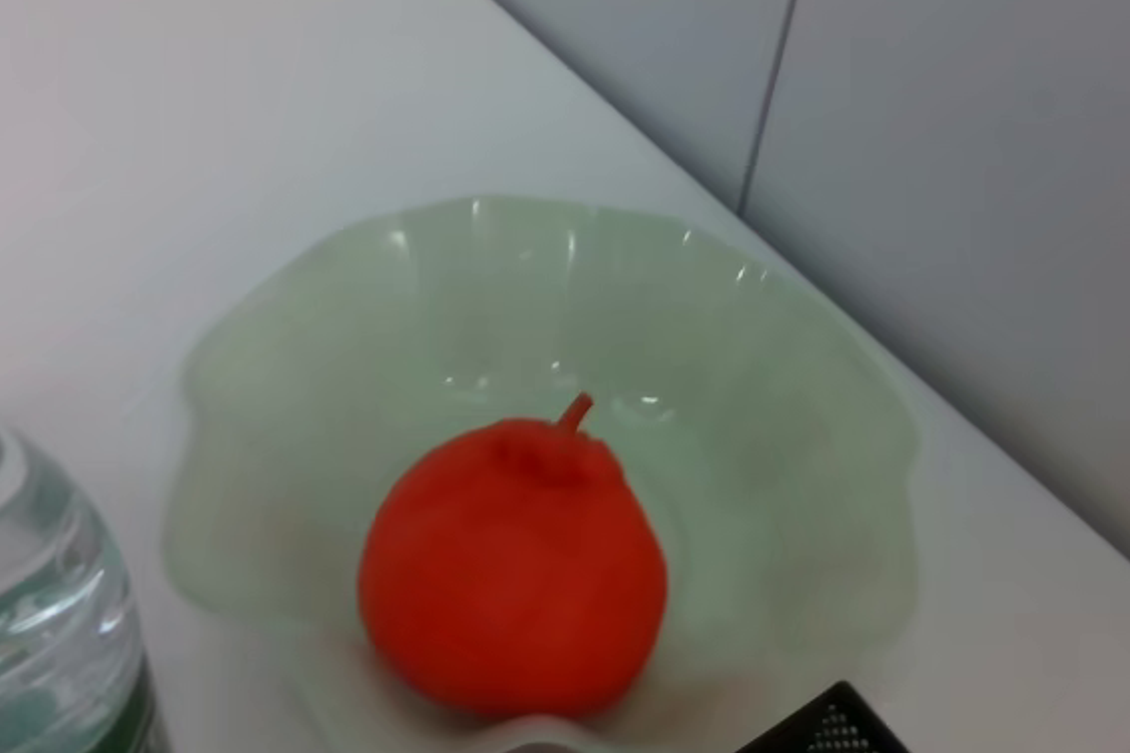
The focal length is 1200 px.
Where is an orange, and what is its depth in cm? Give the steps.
Position in the image: (516, 566)
Edge pixels: (444, 443), (574, 717)
Apparent size = √((574 − 444)² + (717 − 443)²) = 303 px
Physical size ≈ 8.4 cm
Depth = focal length × physical size ÷ apparent size = 1200 × 8.4 ÷ 303 = 33.3 cm
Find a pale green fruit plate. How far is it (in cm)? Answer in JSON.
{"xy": [791, 412], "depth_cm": 39.3}
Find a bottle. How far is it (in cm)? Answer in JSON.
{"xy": [62, 712], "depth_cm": 22.6}
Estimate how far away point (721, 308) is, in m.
0.41
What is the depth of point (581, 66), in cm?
58.4
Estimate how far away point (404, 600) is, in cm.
31.0
